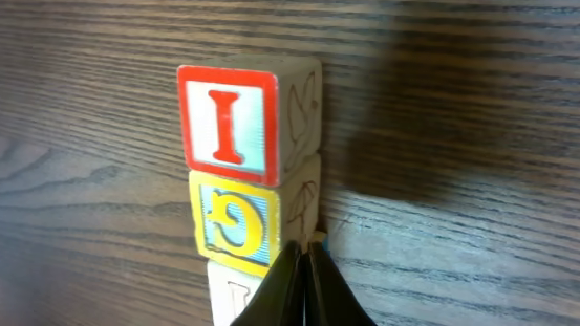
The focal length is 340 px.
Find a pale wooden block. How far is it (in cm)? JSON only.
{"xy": [250, 94], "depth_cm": 8.2}
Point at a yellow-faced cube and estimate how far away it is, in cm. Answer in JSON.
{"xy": [250, 216], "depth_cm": 9.3}
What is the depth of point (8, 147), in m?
0.192
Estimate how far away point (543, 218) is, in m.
0.092
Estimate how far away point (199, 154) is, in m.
0.094
